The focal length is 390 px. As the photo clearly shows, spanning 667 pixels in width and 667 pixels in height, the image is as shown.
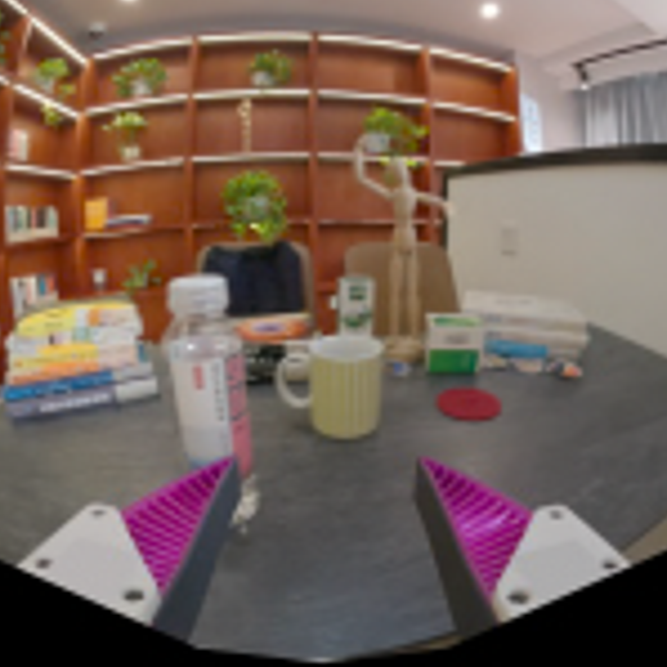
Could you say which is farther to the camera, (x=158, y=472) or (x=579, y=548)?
(x=158, y=472)

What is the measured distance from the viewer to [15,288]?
1.676 meters

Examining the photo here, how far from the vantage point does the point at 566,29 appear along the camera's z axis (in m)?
1.595

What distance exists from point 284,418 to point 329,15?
8.369ft

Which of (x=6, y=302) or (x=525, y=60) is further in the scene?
(x=525, y=60)

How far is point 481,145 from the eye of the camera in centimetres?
246.3

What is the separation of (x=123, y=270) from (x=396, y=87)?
7.541 feet

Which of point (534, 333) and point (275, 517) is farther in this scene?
point (534, 333)

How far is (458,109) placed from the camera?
227.5 cm

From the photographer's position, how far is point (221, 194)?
2.387 metres

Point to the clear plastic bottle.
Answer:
(208,391)

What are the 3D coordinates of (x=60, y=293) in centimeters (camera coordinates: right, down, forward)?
(-196.0, -25.6, 229.9)

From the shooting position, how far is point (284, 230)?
8.123ft

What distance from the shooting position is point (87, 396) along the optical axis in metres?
0.453

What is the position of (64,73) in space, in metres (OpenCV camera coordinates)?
(-1.700, -1.602, 1.576)

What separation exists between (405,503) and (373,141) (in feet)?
7.674

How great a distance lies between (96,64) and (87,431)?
109.76 inches

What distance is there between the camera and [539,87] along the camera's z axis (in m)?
2.187
